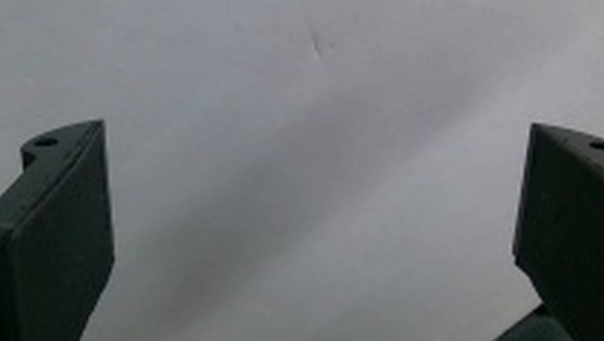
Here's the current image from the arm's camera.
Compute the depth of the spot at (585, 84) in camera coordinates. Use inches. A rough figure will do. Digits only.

6

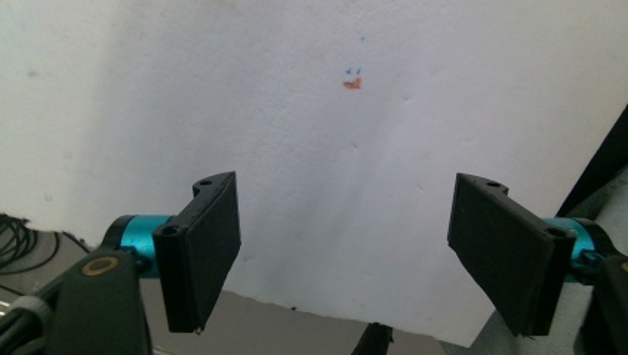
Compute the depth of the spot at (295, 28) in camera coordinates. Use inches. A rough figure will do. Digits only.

6

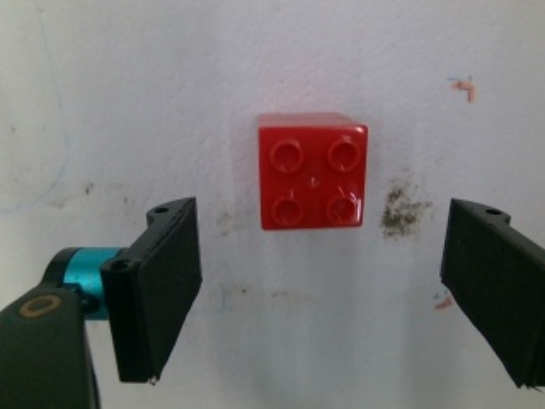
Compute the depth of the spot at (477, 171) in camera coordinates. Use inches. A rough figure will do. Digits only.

6

